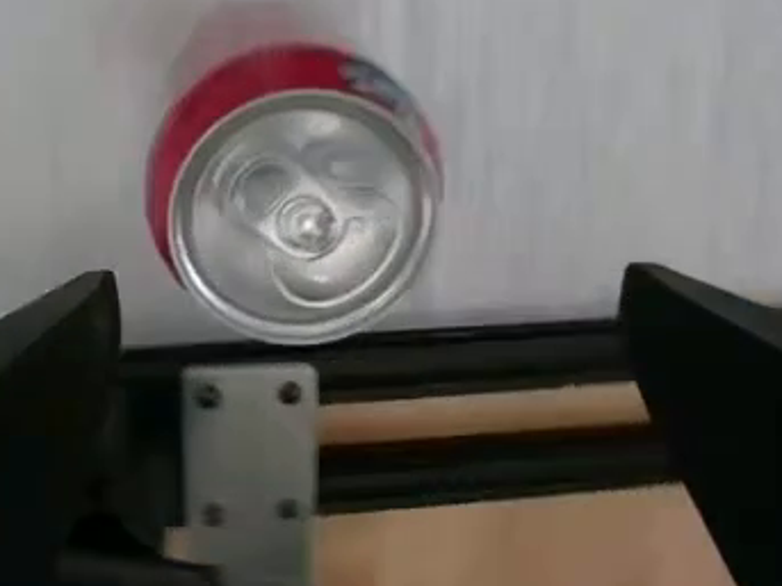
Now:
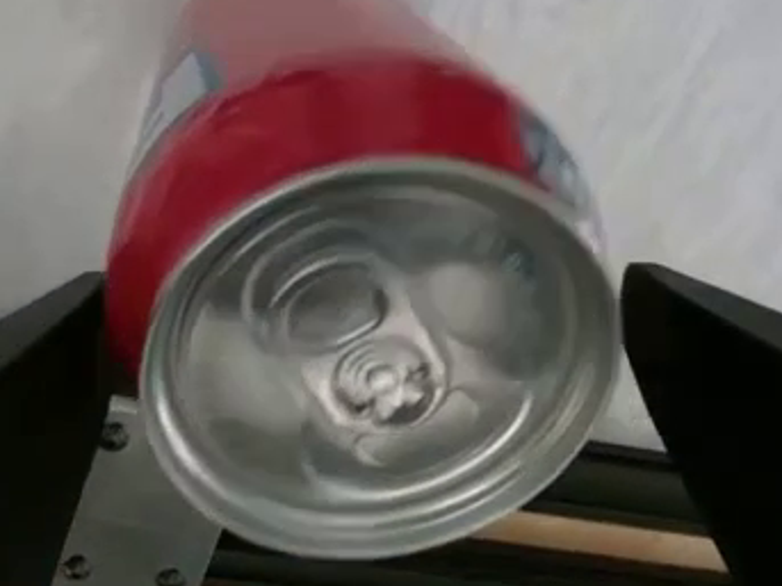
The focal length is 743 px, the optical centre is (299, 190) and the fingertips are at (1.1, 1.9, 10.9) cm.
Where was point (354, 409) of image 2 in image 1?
[296, 245]
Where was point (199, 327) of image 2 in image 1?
[197, 220]
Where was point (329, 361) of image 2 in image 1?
[271, 218]
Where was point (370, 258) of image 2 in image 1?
[277, 155]
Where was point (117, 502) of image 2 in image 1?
[228, 447]
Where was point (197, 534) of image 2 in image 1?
[299, 463]
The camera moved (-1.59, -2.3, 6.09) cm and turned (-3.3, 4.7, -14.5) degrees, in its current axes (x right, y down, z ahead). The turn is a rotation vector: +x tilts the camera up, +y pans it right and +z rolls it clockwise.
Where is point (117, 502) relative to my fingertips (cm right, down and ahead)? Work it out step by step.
Same point in image 1: (228, 447)
Lens distortion: small
With the camera's turn undone = (228, 447) rotated by (3.3, -4.7, 14.5) degrees = (111, 370)
Shift in y = 370 - 502 = -132 px
Pixels from centre = 370 - 190 = 180 px
Depth = (focal length * move down - pixels from centre * move ahead) / shift = (743 * (-2.3) - 180 * 6.09) / (-132) = (-1708.9 - 1096.2) / (-132) = -2805.1 / (-132) = 21.3 cm
Right of the camera = (x - centre x) * depth / focal length = (117 - 299) * 21.3 / 743 = -5.2 cm
Down from the camera = (y - centre y) * depth / focal length = (502 - 190) * 21.3 / 743 = 8.9 cm
From the fingertips = (right, down, depth) - fingertips = (-5.2, 8.9, 21.3) - (1.1, 1.9, 10.9) = (-6.3, 7.0, 10.4) cm
Between the fingers? no
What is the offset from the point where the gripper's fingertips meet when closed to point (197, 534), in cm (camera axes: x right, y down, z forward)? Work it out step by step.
Same point in image 1: (299, 463)
Lens distortion: small
With the camera's turn undone = (299, 463) rotated by (3.3, -4.7, 14.5) degrees = (177, 401)
Shift in y = 401 - 534 = -133 px
Pixels from centre = 401 - 190 = 211 px
Depth = (focal length * move down - pixels from centre * move ahead) / shift = (743 * (-2.3) - 211 * 6.09) / (-133) = (-1708.9 - 1284.99) / (-133) = -2993.89 / (-133) = 22.5 cm
Right of the camera = (x - centre x) * depth / focal length = (197 - 299) * 22.5 / 743 = -3.1 cm
Down from the camera = (y - centre y) * depth / focal length = (534 - 190) * 22.5 / 743 = 10.4 cm
From the fingertips = (right, down, depth) - fingertips = (-3.1, 10.4, 22.5) - (1.1, 1.9, 10.9) = (-4.2, 8.5, 11.6) cm
Between the fingers? no
